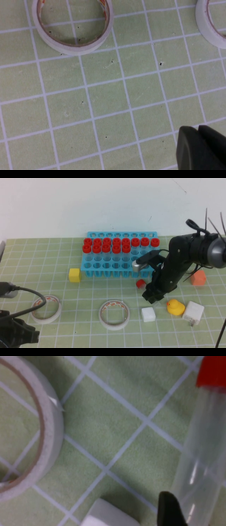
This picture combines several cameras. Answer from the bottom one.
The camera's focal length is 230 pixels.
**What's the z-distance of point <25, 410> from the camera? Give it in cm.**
~17.0 cm

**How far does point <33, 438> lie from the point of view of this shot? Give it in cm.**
~16.8 cm

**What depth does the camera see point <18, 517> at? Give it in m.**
~0.179 m

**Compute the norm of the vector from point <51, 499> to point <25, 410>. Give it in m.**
~0.069 m

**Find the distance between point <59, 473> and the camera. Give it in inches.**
~6.8 in

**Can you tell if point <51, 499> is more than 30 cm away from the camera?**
No

